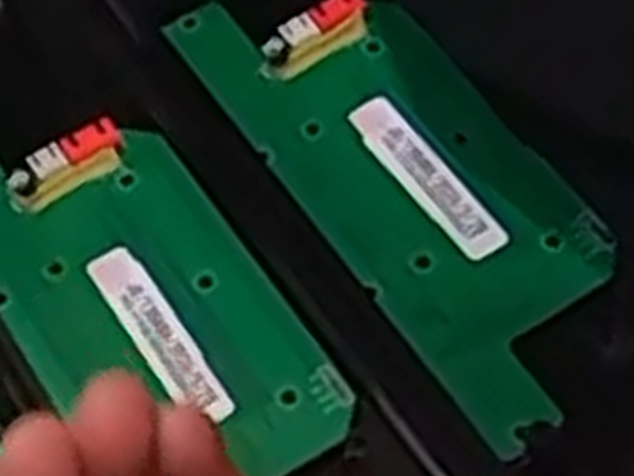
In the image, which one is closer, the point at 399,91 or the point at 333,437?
the point at 333,437

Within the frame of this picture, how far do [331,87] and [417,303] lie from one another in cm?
6.3

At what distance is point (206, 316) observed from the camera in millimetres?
323

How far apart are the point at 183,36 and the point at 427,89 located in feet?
0.203

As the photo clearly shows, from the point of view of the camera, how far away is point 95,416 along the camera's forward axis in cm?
20.6

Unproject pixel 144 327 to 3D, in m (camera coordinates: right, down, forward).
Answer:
(-0.037, 0.019, 0.322)

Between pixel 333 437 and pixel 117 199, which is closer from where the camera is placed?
pixel 333 437

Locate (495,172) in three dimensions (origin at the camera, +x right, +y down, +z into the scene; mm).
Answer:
(40, -15, 344)

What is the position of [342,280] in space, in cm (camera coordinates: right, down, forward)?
(0.6, 0.9, 32.9)

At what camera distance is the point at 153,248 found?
33.3 centimetres

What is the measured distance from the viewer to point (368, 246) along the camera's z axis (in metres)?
0.333

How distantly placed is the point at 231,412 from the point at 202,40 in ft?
0.341

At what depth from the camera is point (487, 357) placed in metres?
0.317

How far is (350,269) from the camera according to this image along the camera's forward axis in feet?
1.085

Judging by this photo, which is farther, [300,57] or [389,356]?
[300,57]

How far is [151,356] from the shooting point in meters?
0.319

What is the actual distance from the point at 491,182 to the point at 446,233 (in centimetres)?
1.8

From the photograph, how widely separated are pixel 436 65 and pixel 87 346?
0.108m

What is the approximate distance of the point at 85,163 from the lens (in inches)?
13.52

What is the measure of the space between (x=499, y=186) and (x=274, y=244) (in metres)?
0.052

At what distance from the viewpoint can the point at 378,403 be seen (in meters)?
0.314
